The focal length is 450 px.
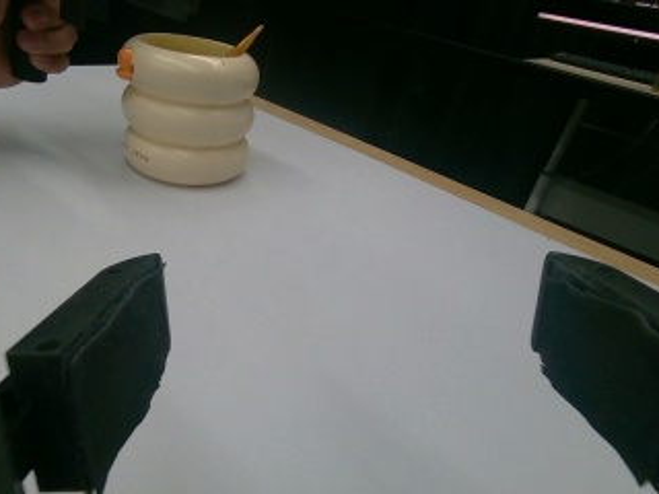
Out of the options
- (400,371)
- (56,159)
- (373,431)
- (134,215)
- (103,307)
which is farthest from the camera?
(56,159)

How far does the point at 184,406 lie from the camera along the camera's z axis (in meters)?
0.184

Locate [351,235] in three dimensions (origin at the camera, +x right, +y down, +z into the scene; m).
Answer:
(0.016, -0.009, 0.342)

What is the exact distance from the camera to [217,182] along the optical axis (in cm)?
35.9

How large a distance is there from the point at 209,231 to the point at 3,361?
14.6cm

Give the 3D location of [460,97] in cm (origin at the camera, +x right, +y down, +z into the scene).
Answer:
(44.9, -51.5, 156.1)

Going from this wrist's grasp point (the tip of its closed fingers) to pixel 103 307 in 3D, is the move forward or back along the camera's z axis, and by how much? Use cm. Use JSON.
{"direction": "back", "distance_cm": 4.4}

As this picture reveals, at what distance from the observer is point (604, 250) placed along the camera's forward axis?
46.1cm

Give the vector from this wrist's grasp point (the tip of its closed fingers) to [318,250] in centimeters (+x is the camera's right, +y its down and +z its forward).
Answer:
(-1.2, -0.4, 20.0)

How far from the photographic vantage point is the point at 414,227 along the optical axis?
376 mm

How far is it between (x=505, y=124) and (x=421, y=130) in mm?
285

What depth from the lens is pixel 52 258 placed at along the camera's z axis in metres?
0.245

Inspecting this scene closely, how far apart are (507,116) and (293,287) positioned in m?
1.508

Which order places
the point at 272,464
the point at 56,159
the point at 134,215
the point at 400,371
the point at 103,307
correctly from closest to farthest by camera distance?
the point at 103,307 → the point at 272,464 → the point at 400,371 → the point at 134,215 → the point at 56,159

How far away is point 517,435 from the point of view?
0.688 ft

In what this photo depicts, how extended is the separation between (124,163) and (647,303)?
0.374 m

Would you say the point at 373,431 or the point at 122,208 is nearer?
the point at 373,431

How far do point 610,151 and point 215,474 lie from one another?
1.746 meters

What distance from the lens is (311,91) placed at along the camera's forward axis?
165.3cm

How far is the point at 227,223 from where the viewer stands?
31.8 centimetres

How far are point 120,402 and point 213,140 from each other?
29.1cm

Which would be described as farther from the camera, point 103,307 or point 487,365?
point 487,365

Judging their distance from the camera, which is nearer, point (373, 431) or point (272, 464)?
point (272, 464)

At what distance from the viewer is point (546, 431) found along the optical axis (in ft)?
0.708

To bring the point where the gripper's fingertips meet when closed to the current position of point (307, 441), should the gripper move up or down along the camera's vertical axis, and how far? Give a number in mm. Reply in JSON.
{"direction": "down", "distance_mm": 74}

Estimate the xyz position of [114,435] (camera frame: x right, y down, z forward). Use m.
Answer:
(-0.034, 0.030, 0.069)

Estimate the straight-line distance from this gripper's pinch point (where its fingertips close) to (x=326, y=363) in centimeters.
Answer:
12.2
